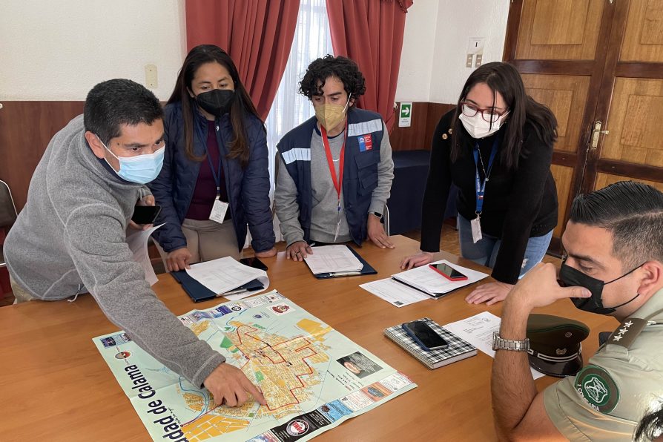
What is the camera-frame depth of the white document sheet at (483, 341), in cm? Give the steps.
Edges: (459, 320), (544, 375)
Actual size across the line of sight: about 32.2 cm
Size in pixels = sqrt((544 - 459)^2 + (375 - 320)^2) = 101 px
Focal length: about 470 px
Distance from the camera = focal length * actual size / size in pixels = 470 * 32.2 / 101 = 149.8 cm
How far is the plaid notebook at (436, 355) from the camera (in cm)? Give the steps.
Edges: (383, 332), (477, 351)
Actual size across the line of sight: about 27.3 cm
Size in pixels = sqrt((477 - 383)^2 + (351 - 332)^2) = 96 px
Distance from the camera = focal length * actual size / size in pixels = 470 * 27.3 / 96 = 133.7 cm
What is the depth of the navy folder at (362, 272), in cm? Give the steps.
Edges: (313, 275), (376, 270)
Actual size across the line of sight: about 25.0 cm
Size in pixels = sqrt((376 - 313)^2 + (275 - 270)^2) = 63 px
Distance from the camera = focal length * actual size / size in pixels = 470 * 25.0 / 63 = 186.5 cm
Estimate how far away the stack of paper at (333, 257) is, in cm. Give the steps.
Edges: (303, 260), (358, 258)
Actual size across the line of sight: about 22.5 cm
Size in pixels = sqrt((358 - 303)^2 + (260 - 258)^2) = 55 px
Distance from the camera = focal length * actual size / size in pixels = 470 * 22.5 / 55 = 192.3 cm
